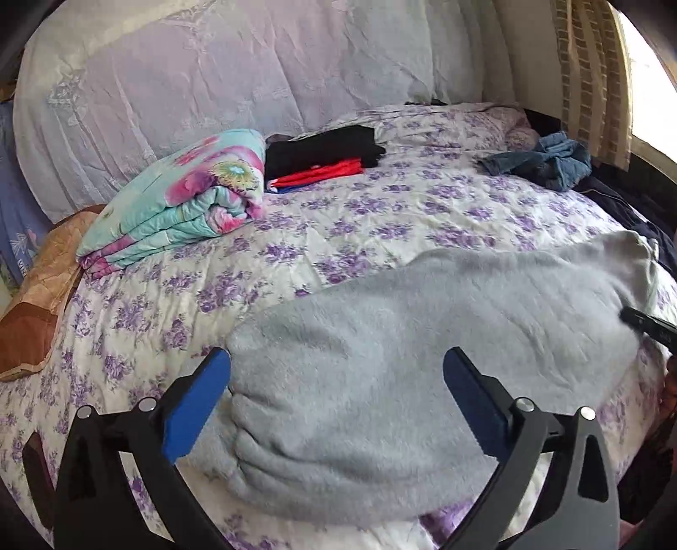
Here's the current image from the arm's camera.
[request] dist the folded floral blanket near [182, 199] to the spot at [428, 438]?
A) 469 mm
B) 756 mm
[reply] A
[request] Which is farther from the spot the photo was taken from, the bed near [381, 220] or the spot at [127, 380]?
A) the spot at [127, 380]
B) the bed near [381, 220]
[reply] B
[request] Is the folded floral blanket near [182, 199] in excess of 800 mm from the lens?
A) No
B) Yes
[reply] A
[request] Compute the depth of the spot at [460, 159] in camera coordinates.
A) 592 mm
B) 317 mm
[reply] A
